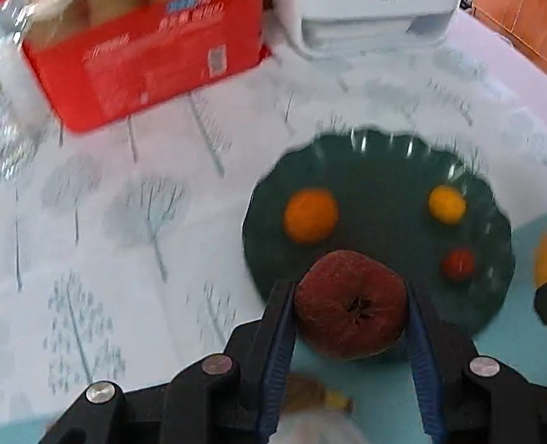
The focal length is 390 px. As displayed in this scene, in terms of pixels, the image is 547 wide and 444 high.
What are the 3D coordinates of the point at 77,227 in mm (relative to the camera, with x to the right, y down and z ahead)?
(-210, 9, 381)

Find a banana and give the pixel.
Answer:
(315,395)

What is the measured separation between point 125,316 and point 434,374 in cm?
30.7

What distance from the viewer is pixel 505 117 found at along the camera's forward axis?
429 mm

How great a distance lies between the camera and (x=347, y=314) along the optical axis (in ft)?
0.339

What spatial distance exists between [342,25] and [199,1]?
20.2 cm

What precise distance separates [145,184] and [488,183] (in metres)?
0.353

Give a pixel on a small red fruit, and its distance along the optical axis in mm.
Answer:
[457, 265], 304 mm

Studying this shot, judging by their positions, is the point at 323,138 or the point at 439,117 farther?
the point at 439,117

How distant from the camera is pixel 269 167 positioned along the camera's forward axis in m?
0.406

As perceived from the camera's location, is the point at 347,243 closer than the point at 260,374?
No

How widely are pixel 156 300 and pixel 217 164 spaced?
160 millimetres

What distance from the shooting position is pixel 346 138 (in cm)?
39.0

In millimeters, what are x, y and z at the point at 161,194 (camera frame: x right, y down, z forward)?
(-117, -27, 396)

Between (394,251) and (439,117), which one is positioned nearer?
(394,251)

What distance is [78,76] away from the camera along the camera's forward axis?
0.373 meters

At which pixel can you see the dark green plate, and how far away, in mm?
(392, 164), 381 mm

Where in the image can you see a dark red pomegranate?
(350,309)

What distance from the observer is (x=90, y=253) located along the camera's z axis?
1.190ft

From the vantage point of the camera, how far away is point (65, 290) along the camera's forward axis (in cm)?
34.3

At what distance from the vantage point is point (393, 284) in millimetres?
108

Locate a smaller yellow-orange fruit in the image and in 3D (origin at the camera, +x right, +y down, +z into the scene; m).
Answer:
(448, 203), at (0.158, -0.016, 0.331)
